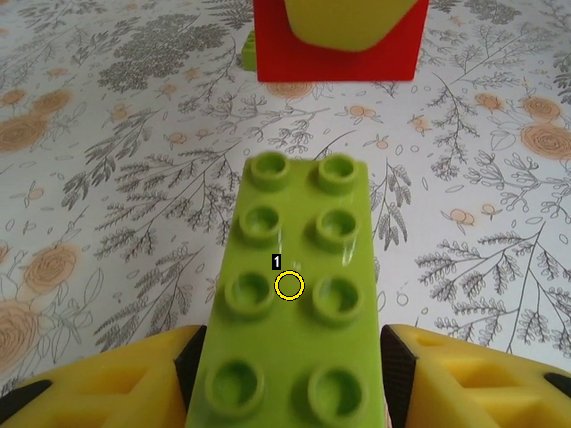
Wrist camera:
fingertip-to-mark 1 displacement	0 inches to the left; 1 inch up; 1 inch back.
